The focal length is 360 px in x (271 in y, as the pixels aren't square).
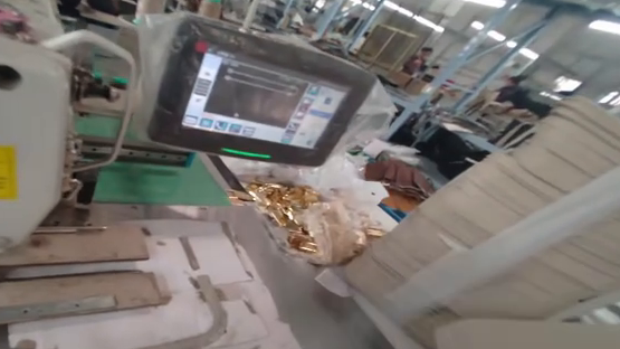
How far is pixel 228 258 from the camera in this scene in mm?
411

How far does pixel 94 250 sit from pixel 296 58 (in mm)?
303

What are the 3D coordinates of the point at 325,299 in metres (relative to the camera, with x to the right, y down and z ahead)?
(0.023, 0.234, 0.490)

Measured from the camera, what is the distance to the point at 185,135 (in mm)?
342

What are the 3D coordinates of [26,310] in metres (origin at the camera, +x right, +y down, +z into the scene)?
(-0.214, 0.136, 0.216)

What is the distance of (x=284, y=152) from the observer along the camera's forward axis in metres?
0.416

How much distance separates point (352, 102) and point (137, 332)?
370 mm

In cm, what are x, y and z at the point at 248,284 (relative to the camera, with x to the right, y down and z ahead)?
(-6.8, 16.9, 38.7)

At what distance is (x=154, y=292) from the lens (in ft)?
0.955

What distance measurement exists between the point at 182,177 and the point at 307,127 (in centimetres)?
28.6

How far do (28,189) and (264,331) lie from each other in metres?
0.282

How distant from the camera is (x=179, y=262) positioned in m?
0.372

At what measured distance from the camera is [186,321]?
302mm

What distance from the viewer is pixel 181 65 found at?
299mm

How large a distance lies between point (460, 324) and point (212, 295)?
247 mm

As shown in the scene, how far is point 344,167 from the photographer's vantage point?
67.6 cm

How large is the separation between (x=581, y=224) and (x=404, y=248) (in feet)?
0.520

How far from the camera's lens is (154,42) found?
0.301 meters
